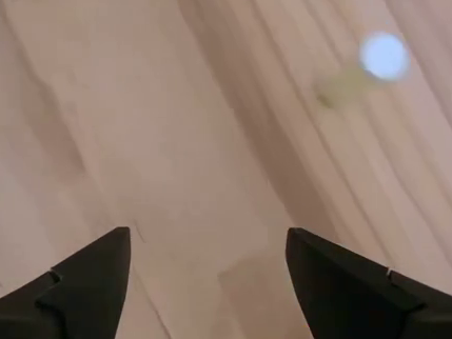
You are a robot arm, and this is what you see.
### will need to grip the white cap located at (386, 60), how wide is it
27 millimetres

